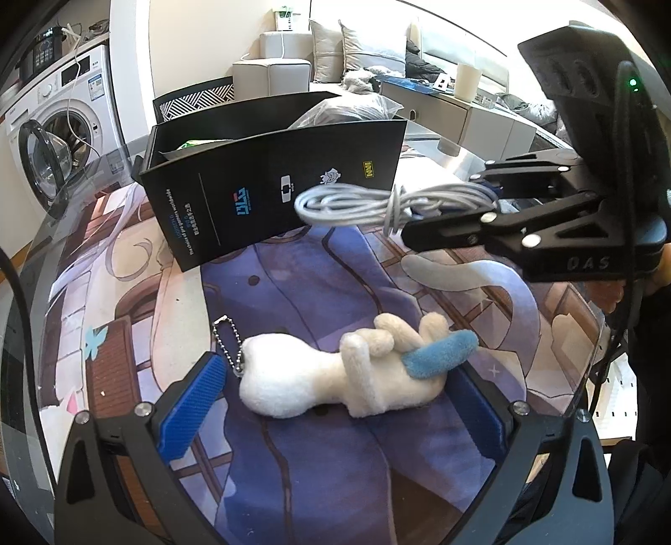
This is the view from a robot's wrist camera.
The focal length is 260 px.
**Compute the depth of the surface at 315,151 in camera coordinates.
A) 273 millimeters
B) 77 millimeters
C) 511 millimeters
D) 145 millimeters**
D

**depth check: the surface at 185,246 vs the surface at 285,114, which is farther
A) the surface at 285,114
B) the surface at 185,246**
A

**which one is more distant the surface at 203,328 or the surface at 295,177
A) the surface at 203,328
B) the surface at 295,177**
B

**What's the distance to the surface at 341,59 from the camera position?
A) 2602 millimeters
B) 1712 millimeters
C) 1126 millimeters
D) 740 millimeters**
C

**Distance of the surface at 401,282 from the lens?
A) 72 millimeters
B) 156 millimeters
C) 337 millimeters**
B

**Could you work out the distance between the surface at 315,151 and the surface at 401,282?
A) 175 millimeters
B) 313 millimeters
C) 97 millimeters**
C

